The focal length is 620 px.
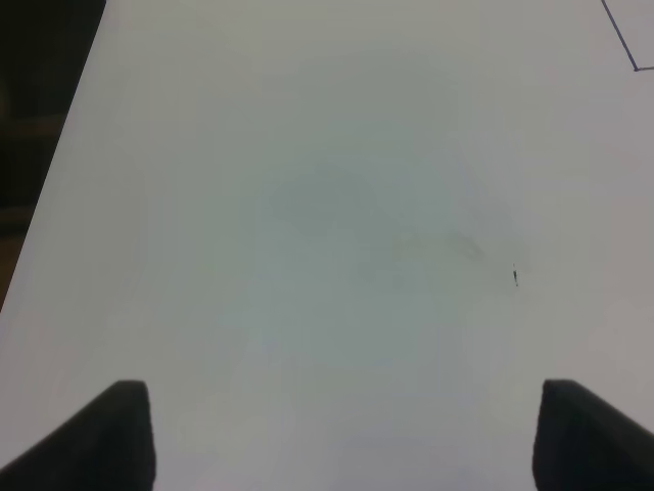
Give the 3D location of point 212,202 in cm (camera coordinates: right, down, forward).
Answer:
(-8.8, -3.4, 45.0)

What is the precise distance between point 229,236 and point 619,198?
0.266 metres

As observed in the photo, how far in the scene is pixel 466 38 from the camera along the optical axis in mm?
521

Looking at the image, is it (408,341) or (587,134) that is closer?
(408,341)

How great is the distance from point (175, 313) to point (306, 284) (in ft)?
0.284

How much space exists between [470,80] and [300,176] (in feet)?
0.524

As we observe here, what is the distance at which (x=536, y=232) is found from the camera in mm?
412

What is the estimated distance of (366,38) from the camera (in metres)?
0.532

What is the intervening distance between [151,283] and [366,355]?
153 mm

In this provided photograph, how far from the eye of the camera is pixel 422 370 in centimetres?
36.7

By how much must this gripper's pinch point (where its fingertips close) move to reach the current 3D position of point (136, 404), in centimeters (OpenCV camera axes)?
(-4.0, -0.1, -0.8)

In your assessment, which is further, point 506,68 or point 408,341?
point 506,68

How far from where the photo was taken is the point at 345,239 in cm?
42.2

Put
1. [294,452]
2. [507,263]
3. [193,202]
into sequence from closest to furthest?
[294,452] → [507,263] → [193,202]

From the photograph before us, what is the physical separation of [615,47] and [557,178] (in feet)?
0.482

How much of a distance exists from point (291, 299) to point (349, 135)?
0.476 feet

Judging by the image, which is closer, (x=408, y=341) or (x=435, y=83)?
(x=408, y=341)

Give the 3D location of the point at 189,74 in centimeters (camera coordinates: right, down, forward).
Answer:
(-12.1, -14.8, 52.7)

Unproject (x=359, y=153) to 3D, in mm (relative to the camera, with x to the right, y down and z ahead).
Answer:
(20, -71, 463)

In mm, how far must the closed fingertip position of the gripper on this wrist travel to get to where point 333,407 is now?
244

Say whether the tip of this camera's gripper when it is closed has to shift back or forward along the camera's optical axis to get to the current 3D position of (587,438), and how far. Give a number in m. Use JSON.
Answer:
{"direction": "back", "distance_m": 0.021}

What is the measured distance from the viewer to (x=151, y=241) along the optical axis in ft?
1.429

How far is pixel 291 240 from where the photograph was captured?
0.426 meters

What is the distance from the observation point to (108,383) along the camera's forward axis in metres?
0.381

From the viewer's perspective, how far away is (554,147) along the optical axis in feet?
1.473

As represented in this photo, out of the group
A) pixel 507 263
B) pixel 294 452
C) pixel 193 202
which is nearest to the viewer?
pixel 294 452

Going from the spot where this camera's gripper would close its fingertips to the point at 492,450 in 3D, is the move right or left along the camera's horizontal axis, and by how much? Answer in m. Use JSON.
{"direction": "right", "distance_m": 0.083}
